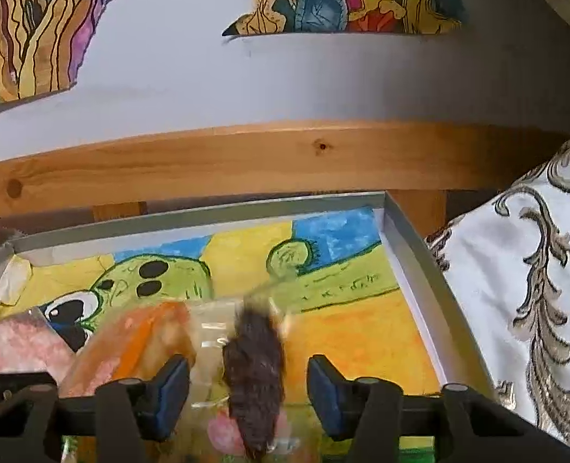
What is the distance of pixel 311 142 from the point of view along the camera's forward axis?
12.35 inches

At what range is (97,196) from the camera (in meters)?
0.324

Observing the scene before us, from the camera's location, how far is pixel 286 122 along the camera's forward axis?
316 millimetres

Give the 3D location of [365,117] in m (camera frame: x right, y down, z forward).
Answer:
(0.078, -0.110, 0.373)

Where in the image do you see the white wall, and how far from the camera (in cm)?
[171, 24], 34.6 cm

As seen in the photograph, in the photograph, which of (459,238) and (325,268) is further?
(325,268)

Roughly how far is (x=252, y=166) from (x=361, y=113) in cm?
12.9

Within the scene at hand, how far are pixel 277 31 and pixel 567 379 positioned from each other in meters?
0.357

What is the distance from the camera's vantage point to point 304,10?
344mm

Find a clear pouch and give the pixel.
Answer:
(255,378)

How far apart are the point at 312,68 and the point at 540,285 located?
0.274 meters

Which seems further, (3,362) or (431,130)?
(431,130)

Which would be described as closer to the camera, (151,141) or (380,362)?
(380,362)

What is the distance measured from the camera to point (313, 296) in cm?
26.3

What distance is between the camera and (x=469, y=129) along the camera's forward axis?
1.018ft

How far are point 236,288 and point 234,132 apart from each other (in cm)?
12.3

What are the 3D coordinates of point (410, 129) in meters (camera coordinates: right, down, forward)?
(0.103, -0.084, 0.311)

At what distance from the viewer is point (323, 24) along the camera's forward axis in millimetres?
349

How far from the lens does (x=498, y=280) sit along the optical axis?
0.704ft
